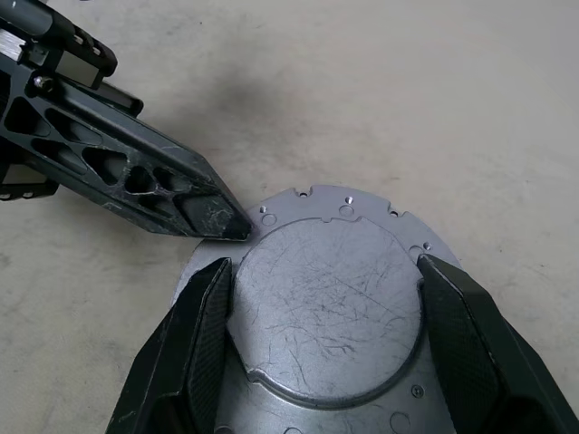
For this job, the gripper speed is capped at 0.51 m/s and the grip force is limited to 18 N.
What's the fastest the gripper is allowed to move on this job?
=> 0.51 m/s
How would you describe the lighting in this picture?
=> Soft and fairly even
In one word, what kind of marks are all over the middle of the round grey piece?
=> Scratches
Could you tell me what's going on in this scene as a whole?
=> A round grey piece with a raised centre sits on a plain beige surface, between two dark ridged gripper fingers. Another black part with cut-out openings reaches in from the upper left, with its tip at the rim of the grey piece.
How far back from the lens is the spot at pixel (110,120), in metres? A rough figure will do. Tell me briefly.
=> 0.10 m from the camera.
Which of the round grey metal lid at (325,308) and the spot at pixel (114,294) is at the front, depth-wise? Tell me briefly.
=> Closer: the round grey metal lid at (325,308)
